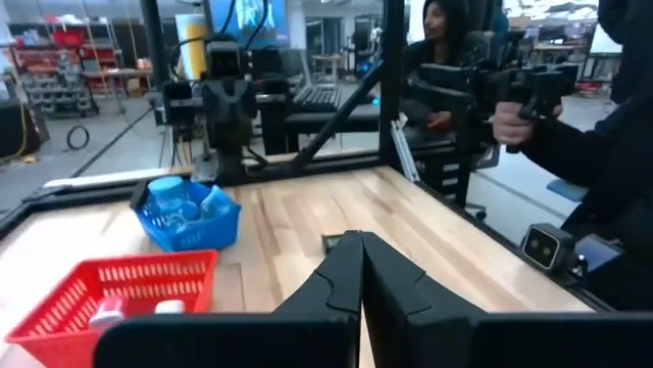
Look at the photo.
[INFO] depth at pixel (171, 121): 549 mm
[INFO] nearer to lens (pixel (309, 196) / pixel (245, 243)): pixel (245, 243)
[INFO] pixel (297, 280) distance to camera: 429 mm
